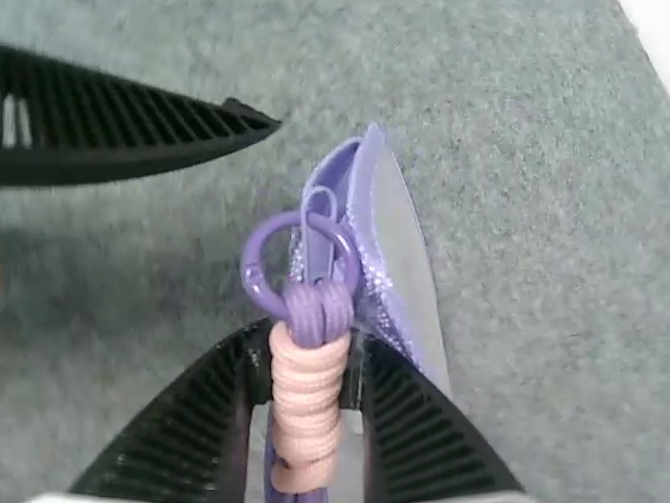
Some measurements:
<question>Point (529, 104) — depth, in millimetres? Answer in a sentence.</question>
<answer>Seen from the camera, point (529, 104) lies at a depth of 380 mm.</answer>
<question>Estimate the camera's range to point (166, 16). In millimetres, please. Answer in a sentence.</question>
<answer>In camera coordinates, point (166, 16) has a depth of 318 mm.</answer>
<question>Say whether point (335, 378) is located less than 50 mm from the camera that shot this.</question>
<answer>No.</answer>
<question>Give the depth of point (495, 434) relative to the camera. In millimetres, please. Answer in a sentence.</question>
<answer>From the viewpoint of this photo, point (495, 434) is 326 mm away.</answer>
